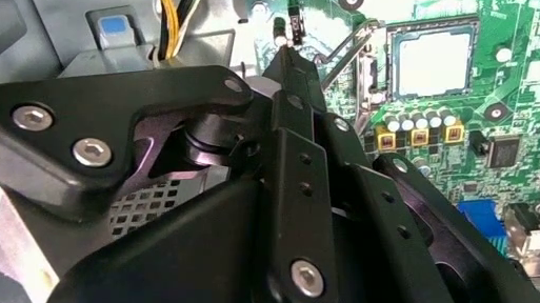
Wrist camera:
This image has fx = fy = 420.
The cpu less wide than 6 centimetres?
Yep
